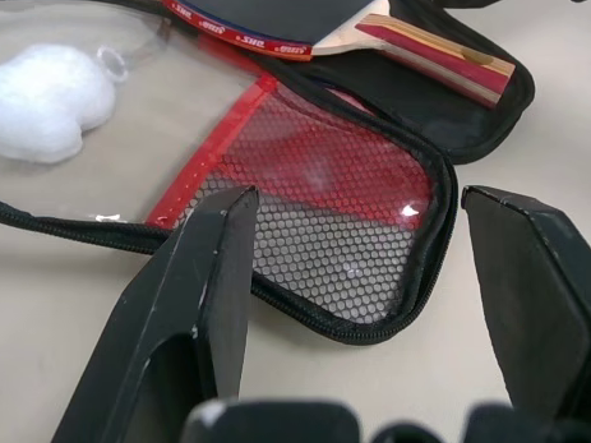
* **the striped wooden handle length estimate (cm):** 8.9
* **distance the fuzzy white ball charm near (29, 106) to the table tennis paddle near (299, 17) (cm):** 15.2
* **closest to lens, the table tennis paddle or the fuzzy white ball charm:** fuzzy white ball charm
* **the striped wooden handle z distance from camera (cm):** 27.4
